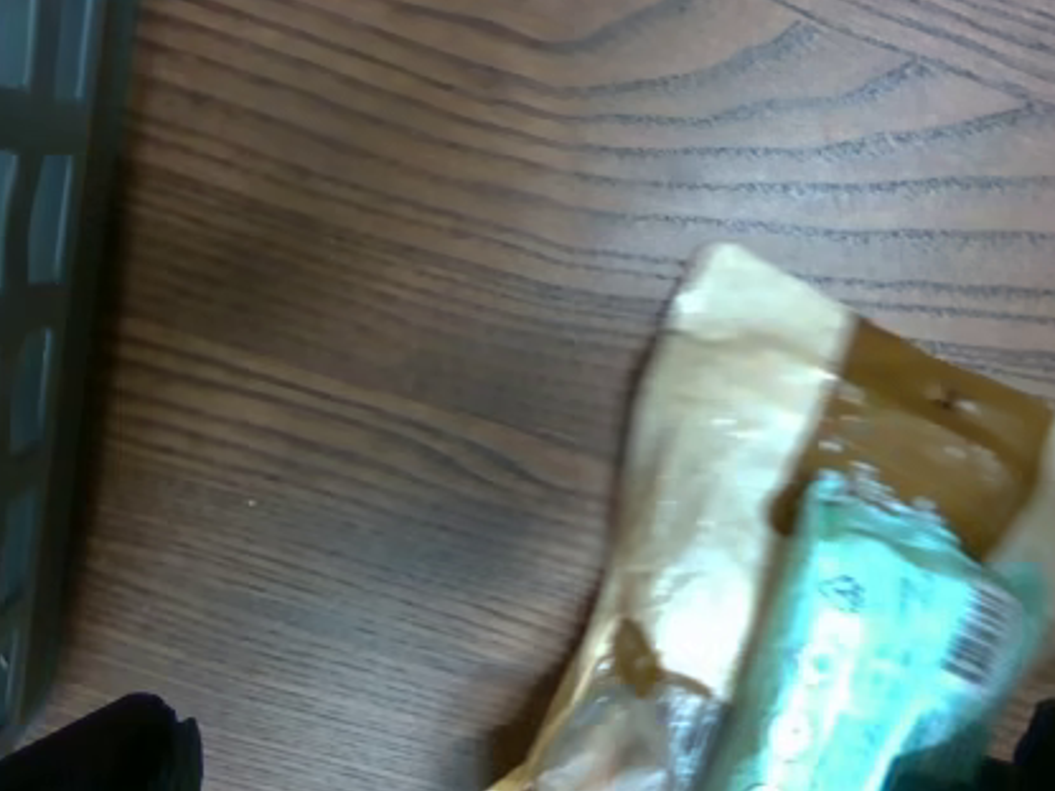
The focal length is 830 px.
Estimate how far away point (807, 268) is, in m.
0.22
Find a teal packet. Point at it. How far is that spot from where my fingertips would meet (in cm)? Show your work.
Where the fingertips would meet: pixel (570, 744), depth ≈ 9.5 cm
Teal packet: pixel (906, 629), depth ≈ 20.2 cm
Ahead = object depth − fingertip depth = 20.2 − 9.5 = 10.7 cm
Right of the fingertips ≈ 8.1 cm
Down from the fingertips ≈ 1.0 cm
Straight-line distance = √(ahead² + right² + down²) = √(10.7² + 8.1² + 1.0²) = 13.5 cm
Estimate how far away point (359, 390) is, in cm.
22.8
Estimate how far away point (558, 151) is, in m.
0.21
